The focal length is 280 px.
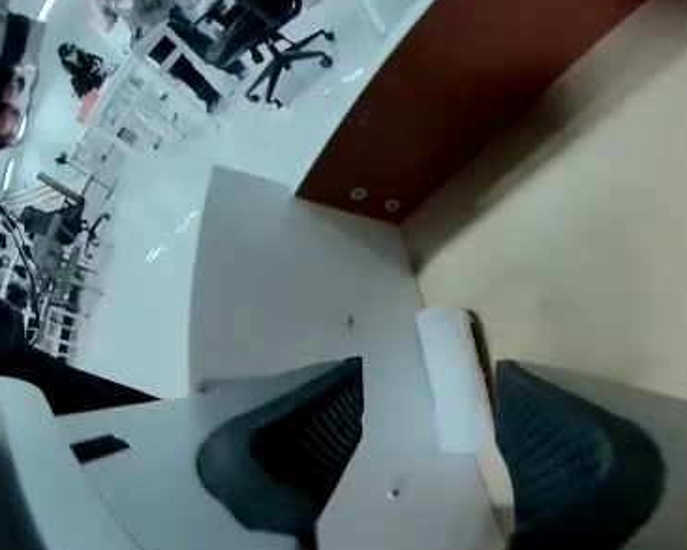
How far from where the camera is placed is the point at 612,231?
10.4 centimetres

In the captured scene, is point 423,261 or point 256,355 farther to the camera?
point 423,261

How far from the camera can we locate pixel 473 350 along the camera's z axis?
17.4cm

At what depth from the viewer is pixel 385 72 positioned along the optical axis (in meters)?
0.12

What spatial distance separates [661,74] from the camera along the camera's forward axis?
0.07m

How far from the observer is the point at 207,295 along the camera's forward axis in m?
0.15

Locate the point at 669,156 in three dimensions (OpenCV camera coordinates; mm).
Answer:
(159, -52, 73)

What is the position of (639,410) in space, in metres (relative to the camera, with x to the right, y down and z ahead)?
(0.073, 0.041, 0.047)

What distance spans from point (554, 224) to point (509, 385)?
104mm

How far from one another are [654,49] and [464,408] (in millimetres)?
255

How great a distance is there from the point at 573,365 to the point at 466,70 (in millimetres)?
181

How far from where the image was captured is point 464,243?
19.2cm

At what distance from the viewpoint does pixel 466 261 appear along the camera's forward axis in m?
0.19

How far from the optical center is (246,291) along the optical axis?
164 millimetres

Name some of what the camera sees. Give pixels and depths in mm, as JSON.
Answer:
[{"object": "short white cylinder", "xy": [453, 381], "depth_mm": 174}]

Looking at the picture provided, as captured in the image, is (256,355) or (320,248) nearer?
(256,355)

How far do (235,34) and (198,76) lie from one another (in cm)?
96.8

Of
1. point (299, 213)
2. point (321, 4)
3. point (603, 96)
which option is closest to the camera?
point (603, 96)
